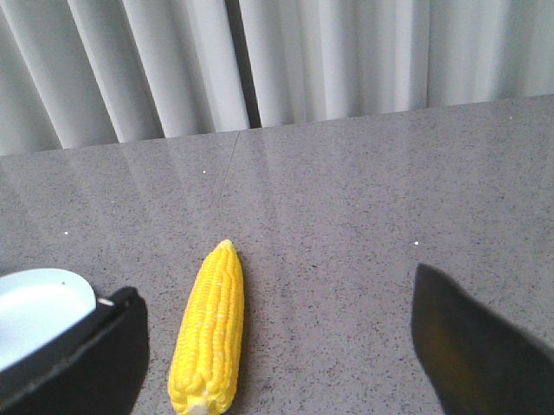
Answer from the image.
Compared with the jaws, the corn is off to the left.
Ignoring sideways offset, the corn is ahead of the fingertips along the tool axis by 16.2 cm.
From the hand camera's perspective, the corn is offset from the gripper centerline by 13.3 cm down.
